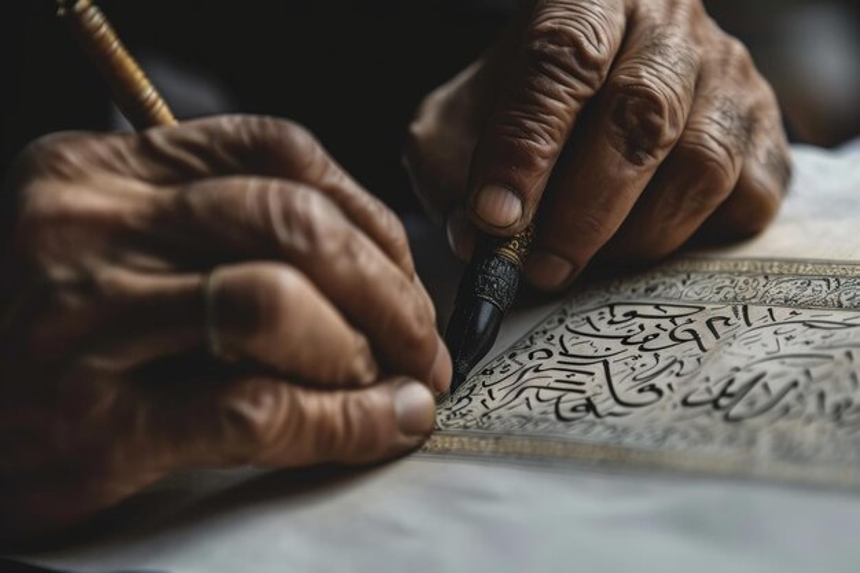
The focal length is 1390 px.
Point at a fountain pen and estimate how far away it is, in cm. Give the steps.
Pixel: (484, 300)
Opposite edges: (451, 392), (529, 226)
Apparent span = sqrt((529 - 451)^2 + (392 - 226)^2) = 183 px
True span ≈ 4.6 cm
Distance = focal length * true span / apparent span = 1390 * 4.6 / 183 = 34.9 cm
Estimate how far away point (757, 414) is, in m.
0.290
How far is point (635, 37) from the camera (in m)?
0.401
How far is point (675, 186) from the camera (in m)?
0.392
